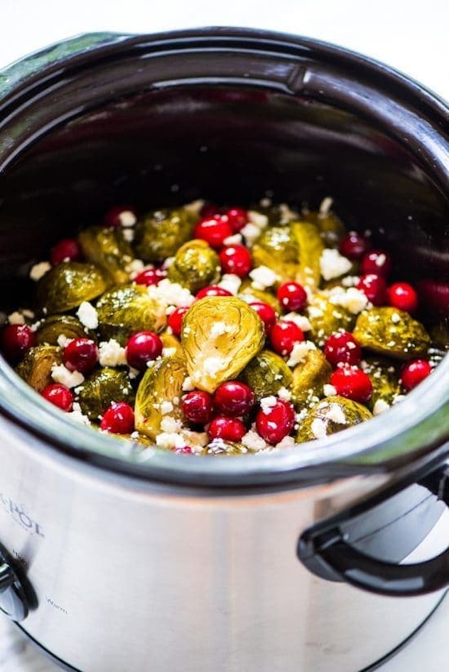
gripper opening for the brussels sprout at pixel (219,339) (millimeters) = 31
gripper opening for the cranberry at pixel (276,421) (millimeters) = 14
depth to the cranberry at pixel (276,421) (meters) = 0.55
